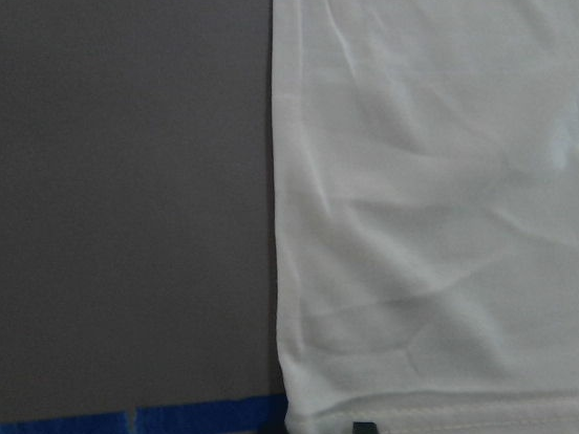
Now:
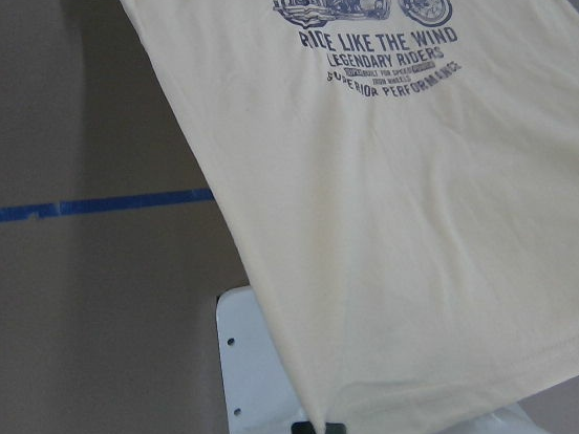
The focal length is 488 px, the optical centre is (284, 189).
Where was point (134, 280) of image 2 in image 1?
out of view
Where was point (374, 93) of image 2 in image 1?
out of view
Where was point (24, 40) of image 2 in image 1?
[89, 39]
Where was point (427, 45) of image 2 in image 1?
out of view
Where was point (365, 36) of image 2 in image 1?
out of view
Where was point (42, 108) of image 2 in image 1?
[115, 185]
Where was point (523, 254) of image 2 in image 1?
out of view
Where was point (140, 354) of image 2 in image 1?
out of view
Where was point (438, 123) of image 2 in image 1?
out of view
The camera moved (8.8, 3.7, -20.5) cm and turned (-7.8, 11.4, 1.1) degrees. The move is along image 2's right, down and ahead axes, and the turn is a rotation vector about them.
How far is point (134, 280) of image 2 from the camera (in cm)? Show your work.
Match in image 1: out of view, so can't triangulate
Depth by eye: about 36.1 cm
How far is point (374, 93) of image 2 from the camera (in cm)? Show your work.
Match in image 1: out of view, so can't triangulate
Depth by eye: about 38.9 cm
